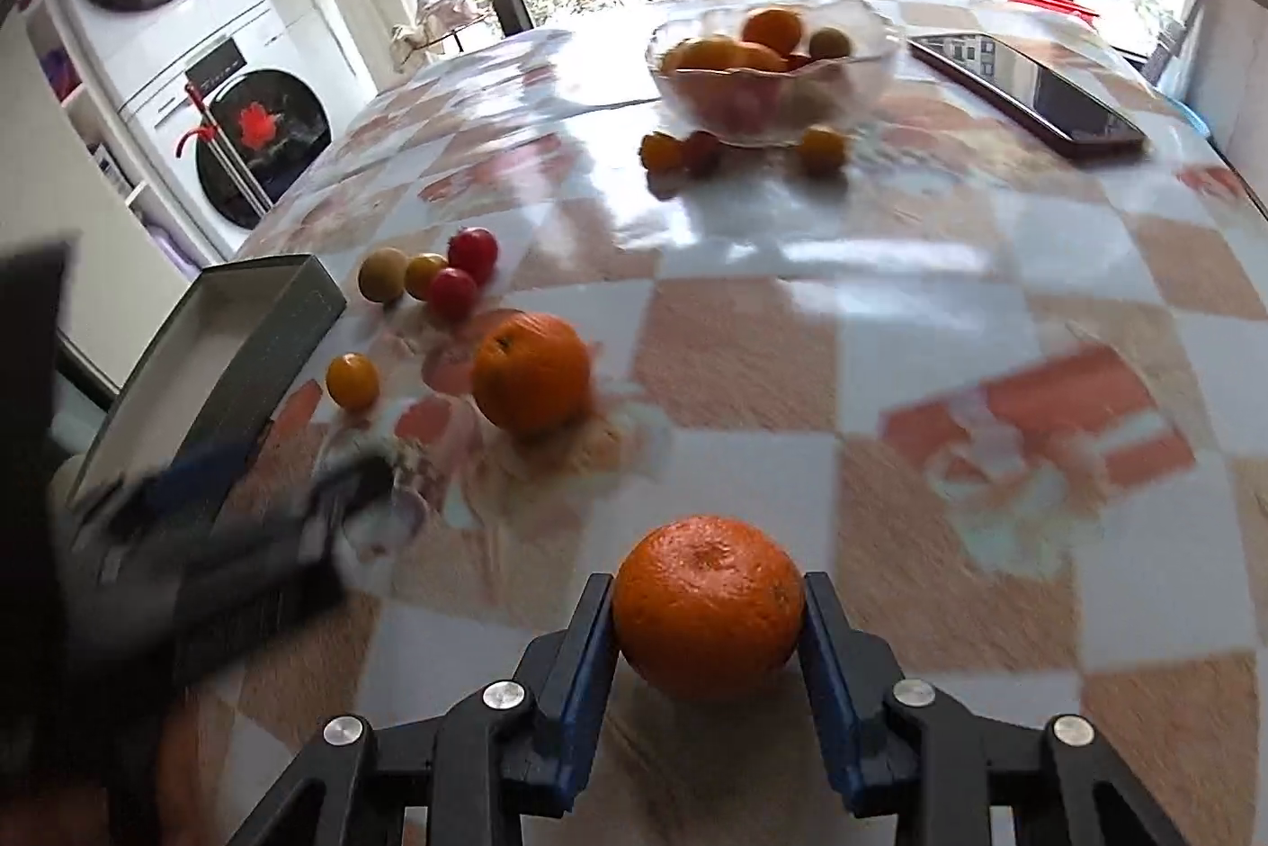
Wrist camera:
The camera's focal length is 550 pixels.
Input: From what you can see, is the orange at pixel (707, 594) too wide to fit between fingers opened to 0.067 m? Return a boolean.
Output: False
Input: Does sliding the red tomato at pixel (472, 249) across to the orange at pixel (707, 594) bring it closer to the camera or take it farther from the camera?
Output: closer
Input: To reach the red tomato at pixel (472, 249), which way would the phone need to slide across the image, right or left?
Output: left
Input: hey, in this photo is the orange at pixel (707, 594) on the left or right side of the red tomato at pixel (472, 249)?
Output: right
Input: To drag the phone across to the red tomato at pixel (472, 249), does it go up or down in the image?
Output: down
Input: The phone stays where it is. Does the orange at pixel (707, 594) need to move up or down in the image to get there?
Output: up
